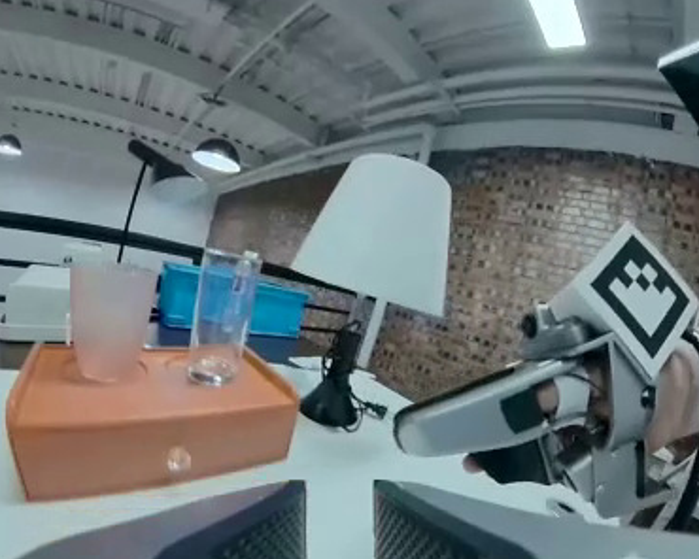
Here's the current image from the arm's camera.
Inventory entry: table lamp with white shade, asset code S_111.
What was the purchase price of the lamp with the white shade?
The photo cannot show its price.
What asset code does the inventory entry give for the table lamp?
The asset code given for the table lamp is S_111.
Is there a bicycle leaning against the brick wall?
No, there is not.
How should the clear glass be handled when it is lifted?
Grip it gently and keep it upright.
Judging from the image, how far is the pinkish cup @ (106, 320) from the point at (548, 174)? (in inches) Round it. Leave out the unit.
100
